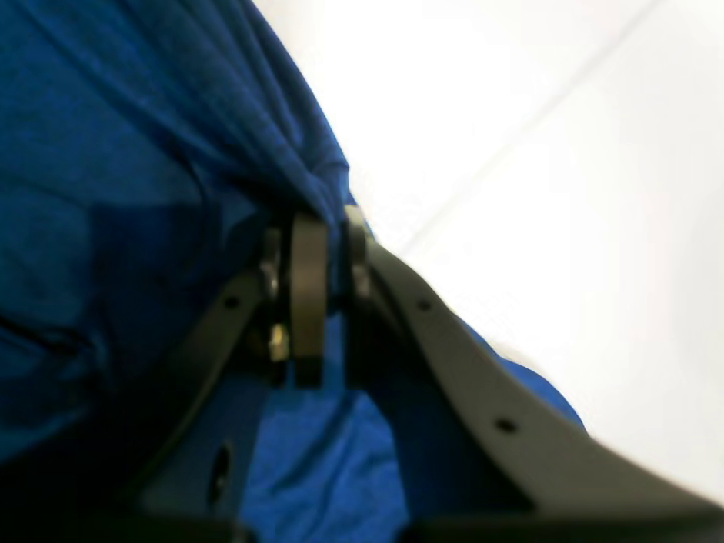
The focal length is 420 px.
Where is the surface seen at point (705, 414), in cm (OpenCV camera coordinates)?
(21.3, 8.9, 27.9)

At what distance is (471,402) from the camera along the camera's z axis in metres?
0.06

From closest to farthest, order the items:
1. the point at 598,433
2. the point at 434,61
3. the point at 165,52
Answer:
the point at 165,52
the point at 434,61
the point at 598,433

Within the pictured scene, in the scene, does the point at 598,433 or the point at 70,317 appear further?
the point at 598,433

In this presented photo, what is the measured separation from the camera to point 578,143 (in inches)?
8.17

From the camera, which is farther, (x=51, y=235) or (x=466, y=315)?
(x=466, y=315)

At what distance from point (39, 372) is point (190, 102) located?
0.11 meters

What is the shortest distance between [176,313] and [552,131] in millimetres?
183

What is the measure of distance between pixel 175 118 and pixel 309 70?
0.06m

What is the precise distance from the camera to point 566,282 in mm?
226

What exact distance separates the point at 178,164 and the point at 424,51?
0.11m

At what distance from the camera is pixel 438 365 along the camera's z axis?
6.9 cm

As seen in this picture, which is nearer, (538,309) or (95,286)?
(95,286)

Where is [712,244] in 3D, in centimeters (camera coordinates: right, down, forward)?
(19.0, -1.4, 24.5)

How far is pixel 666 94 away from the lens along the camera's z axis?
21.3cm

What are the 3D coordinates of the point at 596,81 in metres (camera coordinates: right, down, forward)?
(0.106, -0.087, 0.201)

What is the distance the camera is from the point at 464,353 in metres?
0.07

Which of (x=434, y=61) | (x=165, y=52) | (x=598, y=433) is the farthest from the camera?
(x=598, y=433)

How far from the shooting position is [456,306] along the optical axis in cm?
21.2

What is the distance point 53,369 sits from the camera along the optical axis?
14.7 centimetres

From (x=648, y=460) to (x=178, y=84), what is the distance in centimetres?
32.8

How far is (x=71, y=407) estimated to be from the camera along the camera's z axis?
15.0 cm

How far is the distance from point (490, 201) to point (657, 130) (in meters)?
0.09
